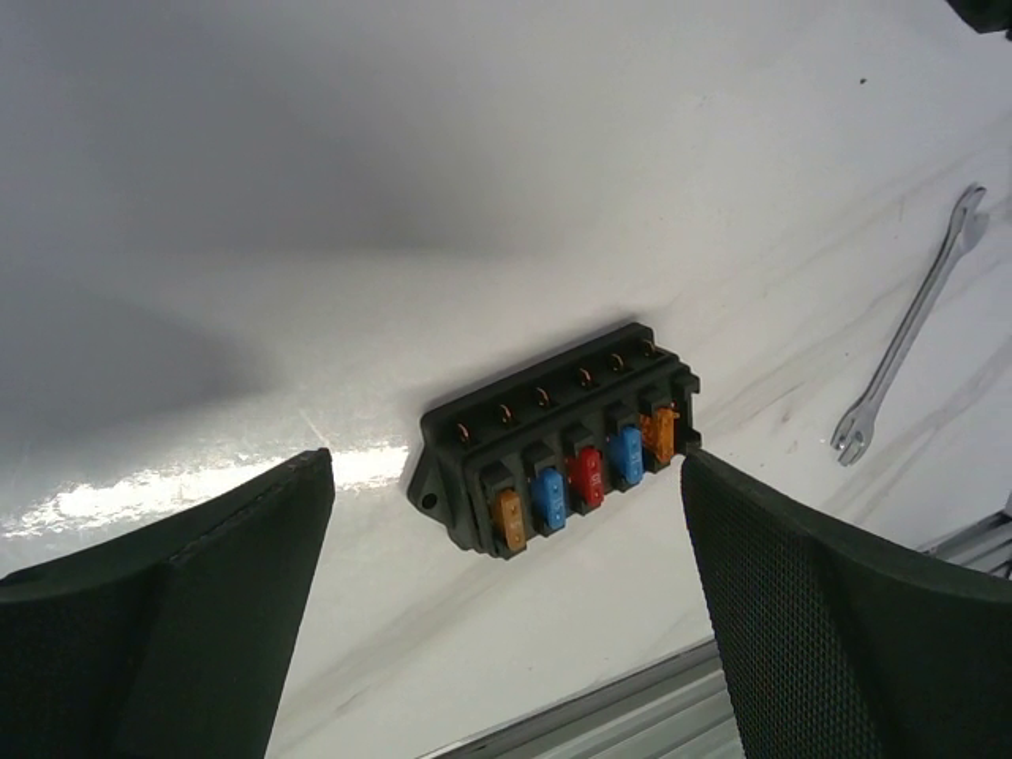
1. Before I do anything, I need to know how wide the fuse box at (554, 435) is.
Approximately 5.3 cm.
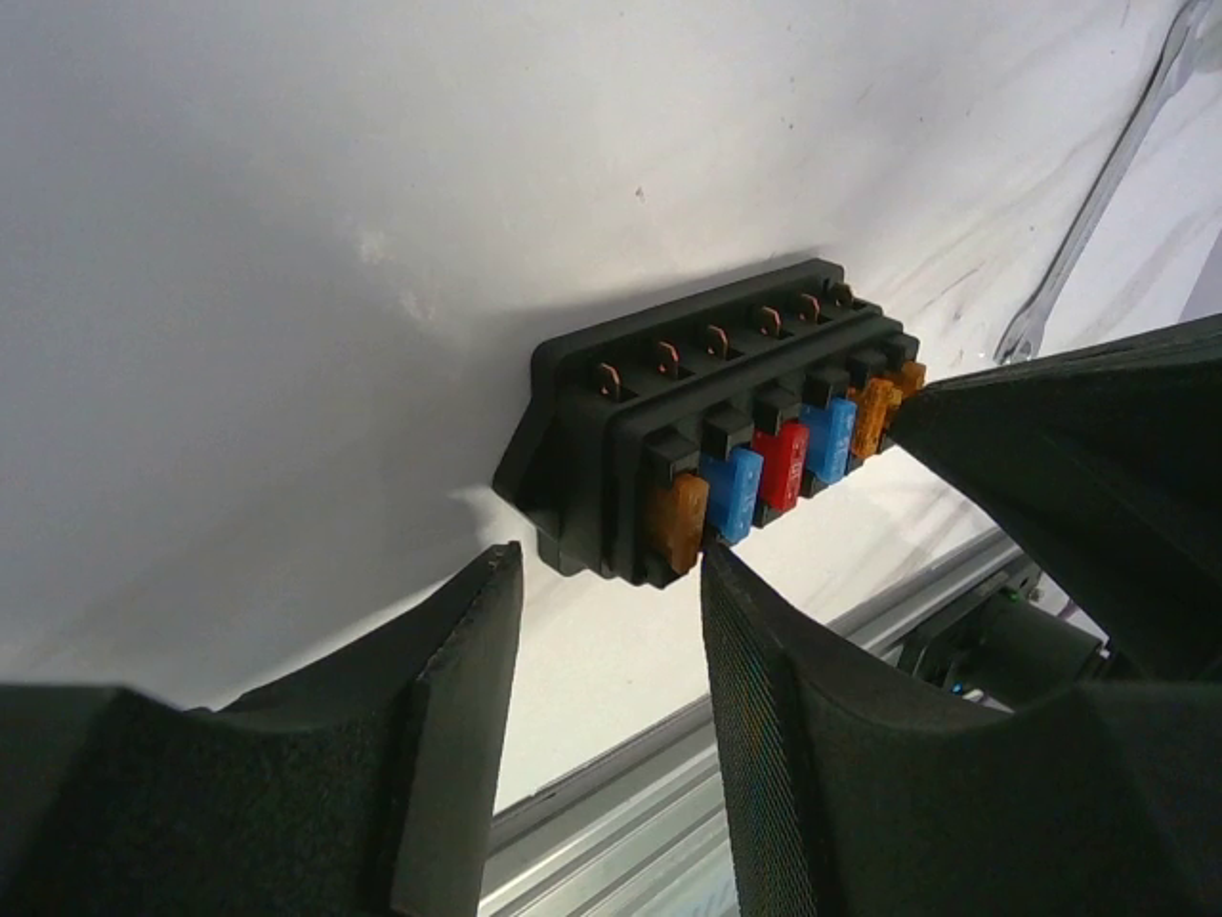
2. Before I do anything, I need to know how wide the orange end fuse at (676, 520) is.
Approximately 1.0 cm.
